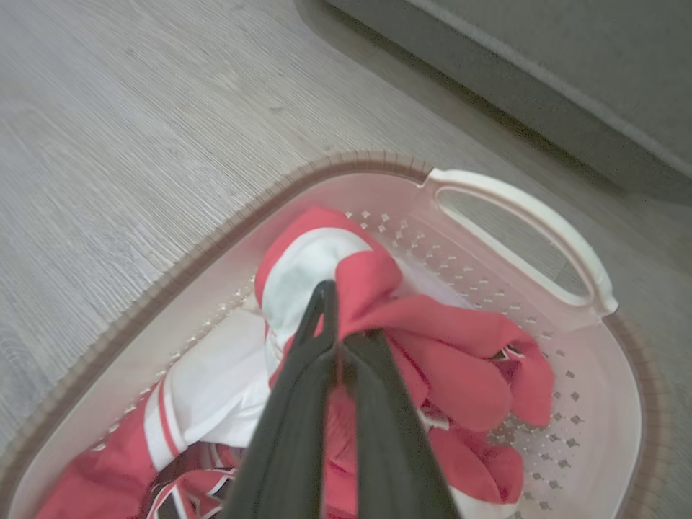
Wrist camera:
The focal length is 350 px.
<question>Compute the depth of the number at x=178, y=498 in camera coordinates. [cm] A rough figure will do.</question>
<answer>17</answer>
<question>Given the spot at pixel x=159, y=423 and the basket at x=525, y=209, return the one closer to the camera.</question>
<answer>basket at x=525, y=209</answer>
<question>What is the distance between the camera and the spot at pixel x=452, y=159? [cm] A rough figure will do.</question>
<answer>38</answer>
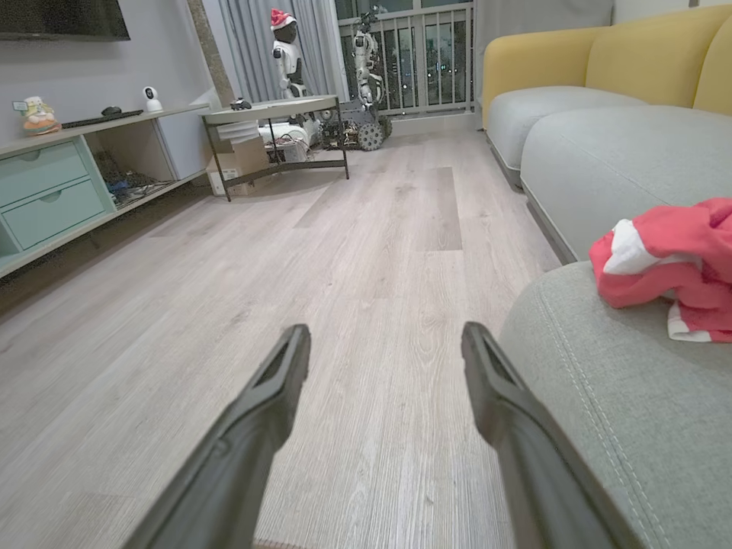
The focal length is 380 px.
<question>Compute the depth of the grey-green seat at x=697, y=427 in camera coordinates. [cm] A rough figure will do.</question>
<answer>23</answer>
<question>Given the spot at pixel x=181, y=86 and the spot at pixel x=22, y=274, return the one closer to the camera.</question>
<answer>spot at pixel x=22, y=274</answer>
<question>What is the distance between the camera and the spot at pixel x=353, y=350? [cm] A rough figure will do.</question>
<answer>91</answer>
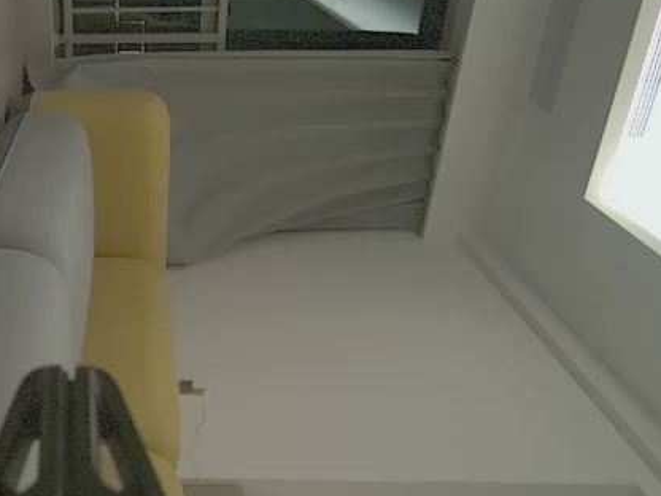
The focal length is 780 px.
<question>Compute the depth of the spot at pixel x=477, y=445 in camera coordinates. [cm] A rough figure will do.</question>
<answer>296</answer>
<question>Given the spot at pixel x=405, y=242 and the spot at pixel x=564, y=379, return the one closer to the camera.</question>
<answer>spot at pixel x=564, y=379</answer>
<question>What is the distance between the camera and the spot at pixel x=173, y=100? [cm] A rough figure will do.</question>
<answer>376</answer>
